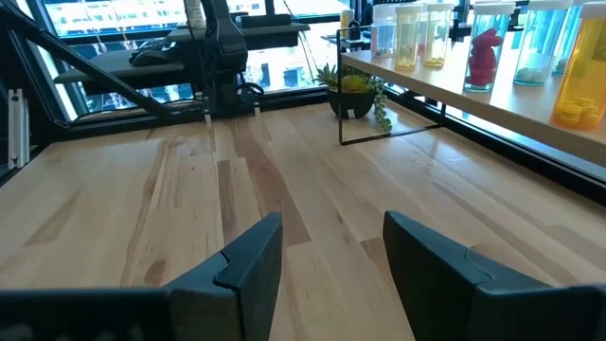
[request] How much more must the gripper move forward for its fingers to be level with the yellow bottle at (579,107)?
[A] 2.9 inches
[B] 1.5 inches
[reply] A
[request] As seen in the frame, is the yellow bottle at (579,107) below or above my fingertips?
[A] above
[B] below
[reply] A
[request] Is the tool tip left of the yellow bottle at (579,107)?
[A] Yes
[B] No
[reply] A
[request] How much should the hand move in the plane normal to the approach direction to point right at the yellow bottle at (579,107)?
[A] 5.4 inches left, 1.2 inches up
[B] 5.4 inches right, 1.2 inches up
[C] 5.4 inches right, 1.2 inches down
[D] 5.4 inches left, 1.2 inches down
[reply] B
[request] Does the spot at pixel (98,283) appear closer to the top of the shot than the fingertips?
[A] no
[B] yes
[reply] A
